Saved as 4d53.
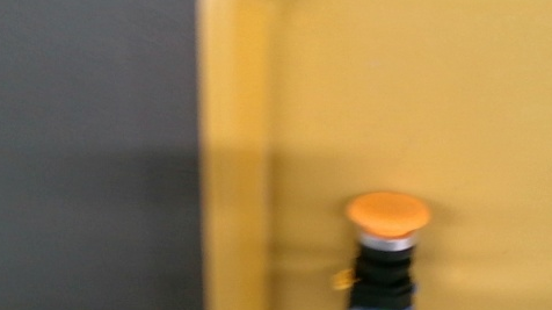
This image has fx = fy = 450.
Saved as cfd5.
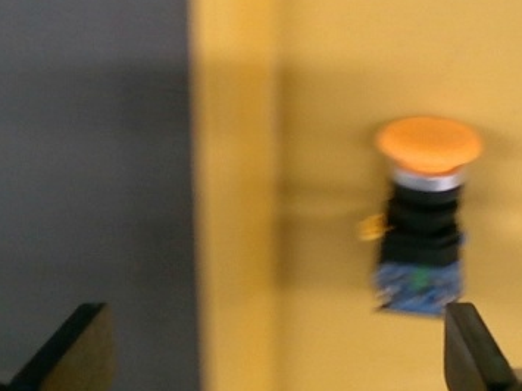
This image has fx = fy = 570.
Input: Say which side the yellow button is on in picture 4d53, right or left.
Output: Right.
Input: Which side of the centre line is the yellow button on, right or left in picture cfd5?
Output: Right.
